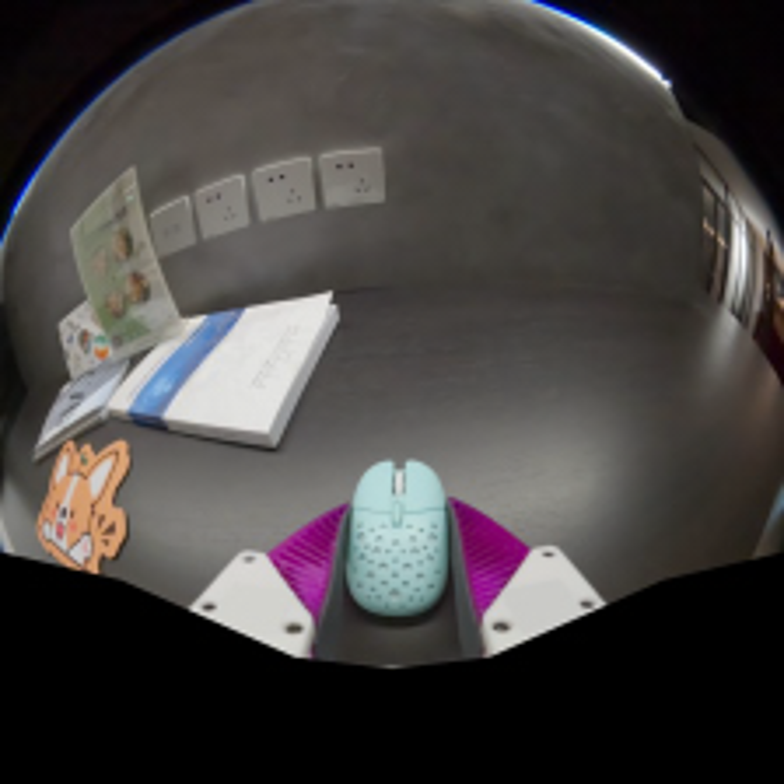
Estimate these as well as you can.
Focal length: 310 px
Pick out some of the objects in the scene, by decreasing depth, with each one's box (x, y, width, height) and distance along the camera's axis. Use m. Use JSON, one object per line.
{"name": "white wall socket", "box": [318, 147, 67, 59], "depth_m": 0.352}
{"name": "white wall socket", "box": [252, 158, 63, 62], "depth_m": 0.350}
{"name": "white wall socket", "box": [196, 175, 52, 63], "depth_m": 0.346}
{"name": "white wall socket", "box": [150, 196, 46, 63], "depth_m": 0.339}
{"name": "white book", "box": [108, 294, 232, 154], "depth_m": 0.289}

